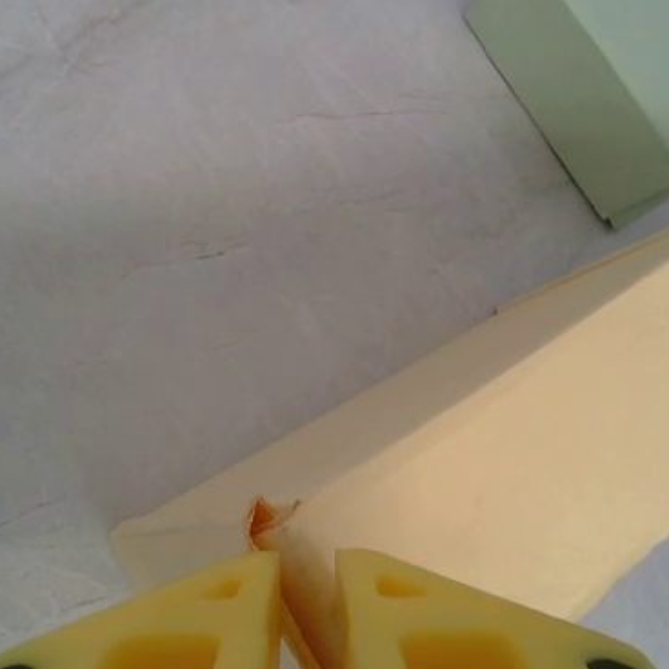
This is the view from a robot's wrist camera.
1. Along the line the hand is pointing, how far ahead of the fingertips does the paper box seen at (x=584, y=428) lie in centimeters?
3.2
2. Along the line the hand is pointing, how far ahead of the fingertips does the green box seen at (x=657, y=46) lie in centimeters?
21.6
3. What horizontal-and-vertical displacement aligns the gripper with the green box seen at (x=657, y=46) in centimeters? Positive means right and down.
(13.4, -4.8)
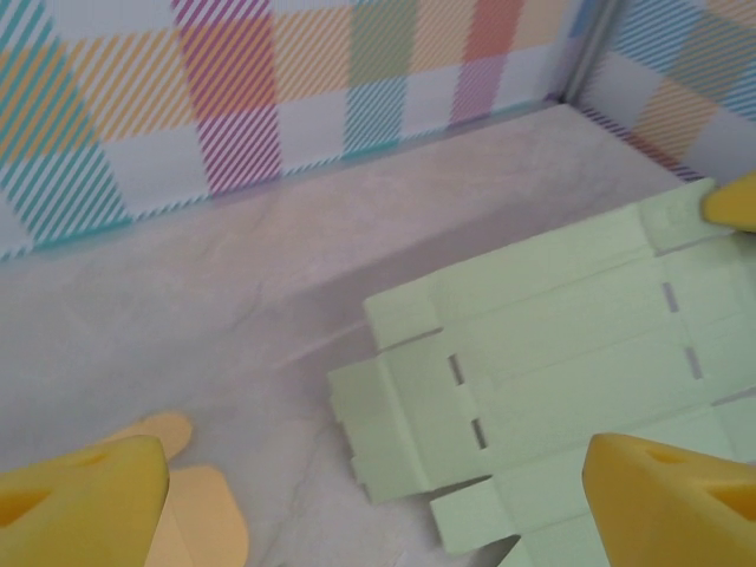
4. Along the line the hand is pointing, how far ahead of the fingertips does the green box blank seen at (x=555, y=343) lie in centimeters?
18.1
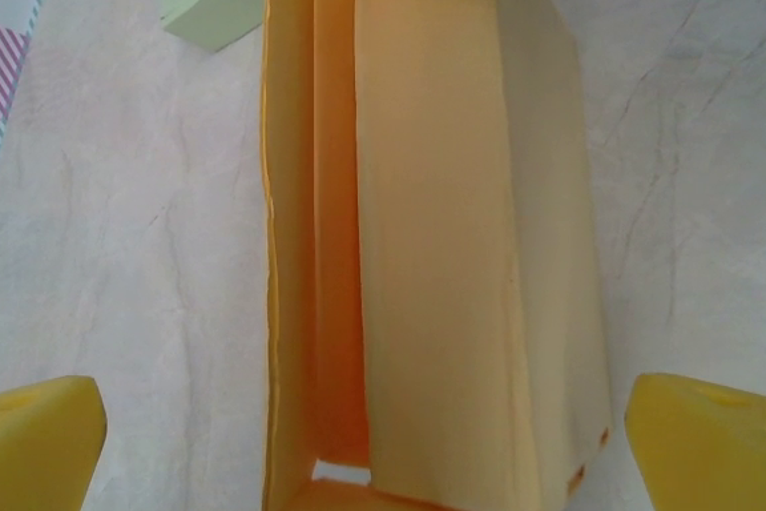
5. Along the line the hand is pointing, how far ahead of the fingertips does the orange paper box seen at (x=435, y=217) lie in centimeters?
3.8
